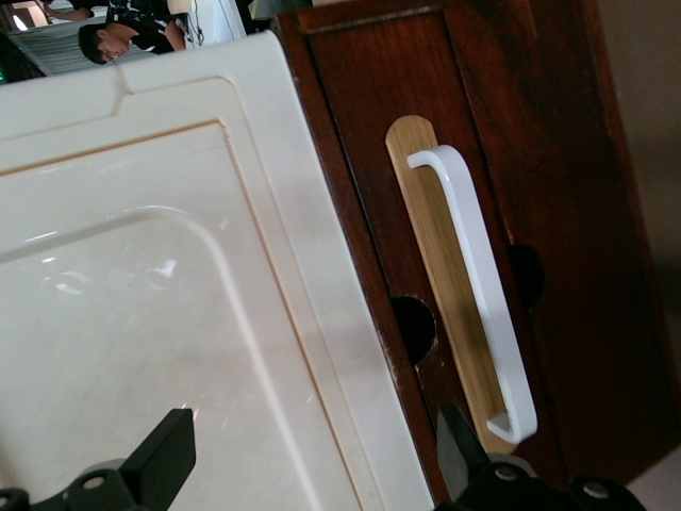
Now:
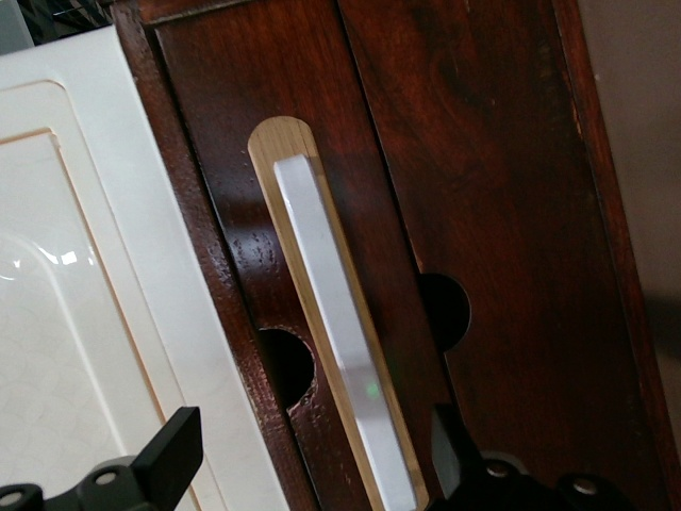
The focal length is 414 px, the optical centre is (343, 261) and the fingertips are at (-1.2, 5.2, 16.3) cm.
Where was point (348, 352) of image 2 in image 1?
[492, 305]
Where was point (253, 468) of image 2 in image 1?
[389, 421]
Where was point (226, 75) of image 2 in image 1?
[366, 79]
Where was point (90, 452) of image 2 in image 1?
[250, 421]
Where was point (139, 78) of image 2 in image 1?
[298, 78]
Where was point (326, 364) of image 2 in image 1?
[448, 323]
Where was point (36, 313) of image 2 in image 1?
[202, 291]
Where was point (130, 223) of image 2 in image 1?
[289, 205]
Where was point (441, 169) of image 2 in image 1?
[522, 162]
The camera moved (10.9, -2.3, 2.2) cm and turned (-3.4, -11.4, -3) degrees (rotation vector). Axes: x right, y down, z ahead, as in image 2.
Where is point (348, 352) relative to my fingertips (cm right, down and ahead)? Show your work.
Match in image 1: (492, 305)
Lens distortion: small
Without the rotation = (492, 305) rotated by (3.4, 11.4, 3) degrees = (590, 294)
Disparity in x = 590 - 348 = 242 px
Pixels from centre = 590 - 343 = 247 px
Depth = (focal length * move right - pixels from centre * move ahead) / disparity = (414 * 10.9 - 247 * 2.2) / 242 = (4512.6 - 543.4) / 242 = 3969.2 / 242 = 16.4 cm
Right of the camera = (x - centre x) * depth / focal length = (348 - 343) * 16.4 / 414 = 0.2 cm
Down from the camera = (y - centre y) * depth / focal length = (352 - 261) * 16.4 / 414 = 3.6 cm
From the fingertips = (right, down, depth) - fingertips = (0.2, 3.6, 16.4) - (-1.2, 5.2, 16.3) = (1.4, -1.6, 0.1) cm
Would closing now pinch that exact spot? maybe
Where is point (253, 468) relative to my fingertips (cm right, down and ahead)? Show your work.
Match in image 1: (389, 421)
Lens distortion: small
Without the rotation = (389, 421) rotated by (3.4, 11.4, 3) degrees = (465, 404)
Disparity in x = 465 - 253 = 212 px
Pixels from centre = 465 - 343 = 122 px
Depth = (focal length * move right - pixels from centre * move ahead) / disparity = (414 * 10.9 - 122 * 2.2) / 212 = (4512.6 - 268.4) / 212 = 4244.2 / 212 = 20.0 cm
Right of the camera = (x - centre x) * depth / focal length = (253 - 343) * 20.0 / 414 = -4.3 cm
Down from the camera = (y - centre y) * depth / focal length = (468 - 261) * 20.0 / 414 = 10.0 cm
From the fingertips = (right, down, depth) - fingertips = (-4.3, 10.0, 20.0) - (-1.2, 5.2, 16.3) = (-3.1, 4.8, 3.7) cm
Would closing now pinch that exact spot? no
